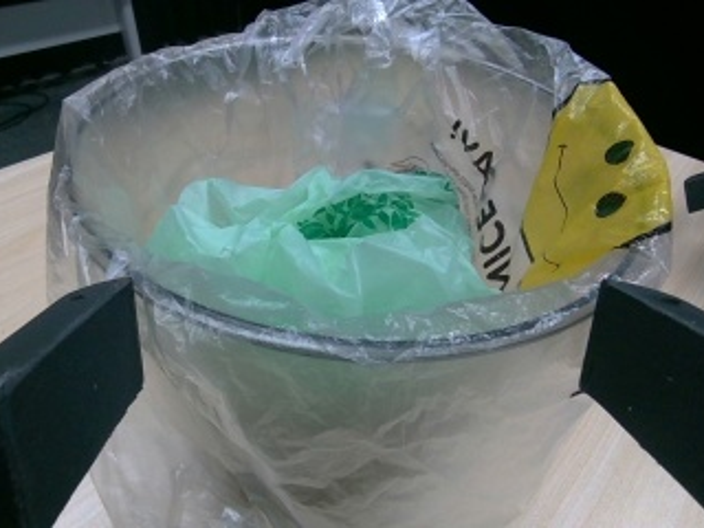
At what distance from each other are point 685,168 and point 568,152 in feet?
1.32

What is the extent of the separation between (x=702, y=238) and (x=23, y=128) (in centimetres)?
207.2

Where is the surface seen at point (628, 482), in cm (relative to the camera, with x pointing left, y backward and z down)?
(-13.3, -23.9, 10.6)

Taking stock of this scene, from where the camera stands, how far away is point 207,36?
98.39 inches

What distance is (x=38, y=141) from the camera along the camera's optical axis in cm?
165.5

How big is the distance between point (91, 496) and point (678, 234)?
1.430 ft

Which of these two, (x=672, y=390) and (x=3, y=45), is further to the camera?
(x=3, y=45)

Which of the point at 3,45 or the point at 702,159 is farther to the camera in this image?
the point at 3,45

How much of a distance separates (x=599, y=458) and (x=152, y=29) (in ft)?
8.59

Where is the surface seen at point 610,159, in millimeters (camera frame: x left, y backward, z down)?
(-70, -135, -29)

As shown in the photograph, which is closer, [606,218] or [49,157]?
[606,218]

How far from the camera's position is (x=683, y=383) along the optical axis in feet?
0.26

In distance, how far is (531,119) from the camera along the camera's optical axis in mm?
166

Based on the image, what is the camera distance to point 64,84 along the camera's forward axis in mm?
2005

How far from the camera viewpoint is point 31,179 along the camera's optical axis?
1.230 ft

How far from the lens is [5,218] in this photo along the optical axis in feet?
1.10

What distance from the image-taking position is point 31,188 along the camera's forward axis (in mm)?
365

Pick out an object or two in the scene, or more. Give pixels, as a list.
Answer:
- clear plastic bag [313,89]
- crumpled green bag [313,249]
